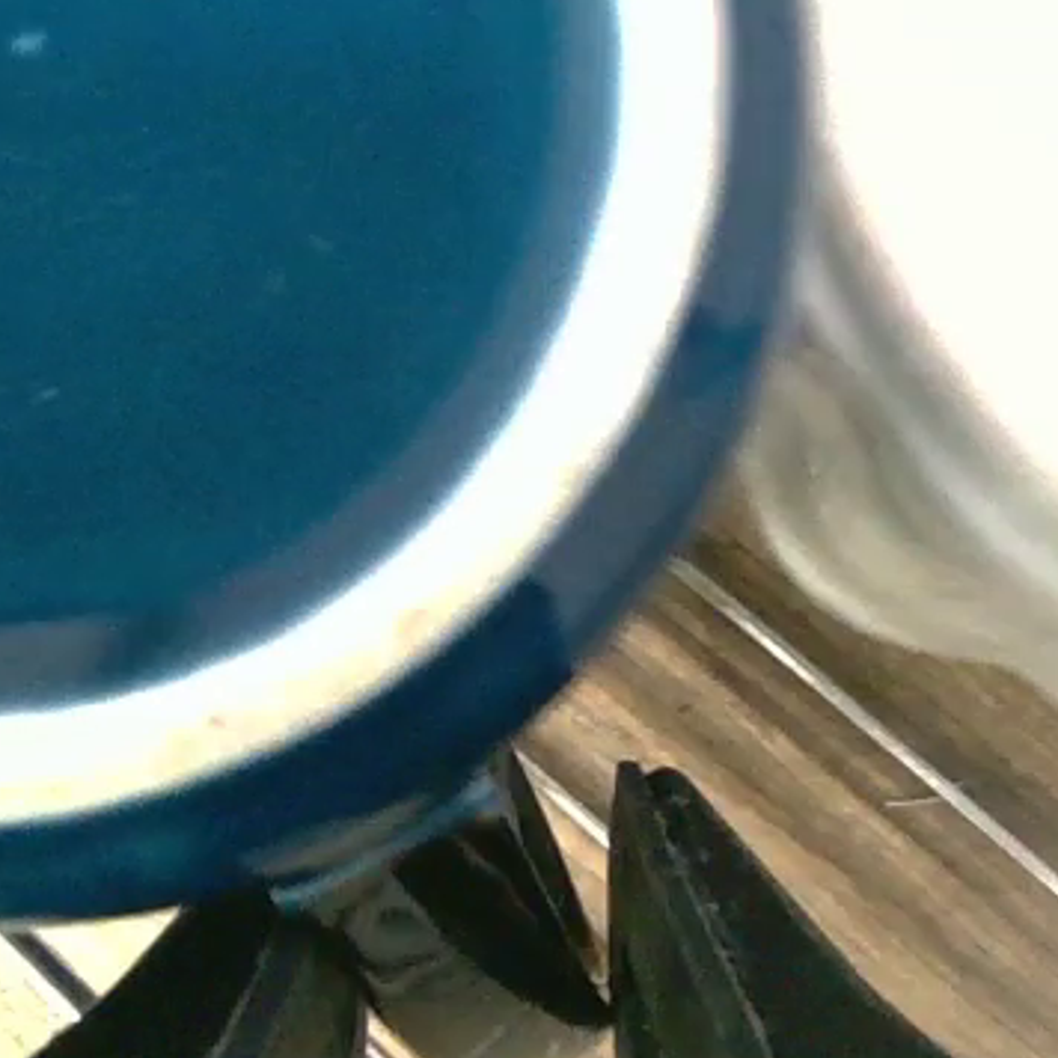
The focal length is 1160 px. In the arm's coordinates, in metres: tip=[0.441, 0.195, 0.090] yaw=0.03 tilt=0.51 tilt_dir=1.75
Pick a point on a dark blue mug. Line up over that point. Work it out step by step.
Dark blue mug: at (161, 188)
Where the gripper would land: (488, 837)
Gap right in the picture ≈ -0.011 m
Gap up in the picture ≈ 0.042 m
Picture right, in the arm's axes = (cos(yaw), sin(yaw)) = (cos(0.03), sin(0.03)) = (1.000, 0.030)
Picture up, in the arm's axes = (-sin(yaw), cos(yaw)) = (-0.030, 1.000)
Move = gap right × picture right + gap up × picture up = -0.011 × (1.000, 0.030) + 0.042 × (-0.030, 1.000) = (-0.012, 0.042) m
New position = tip + move = (0.441, 0.195) + (-0.012, 0.042) = (0.429, 0.237) m
Length of the move = √((-0.012)² + 0.042²) = 0.044 m
Already lined up (within 0.02 m)? 0.044 ≥ 0.02, so no
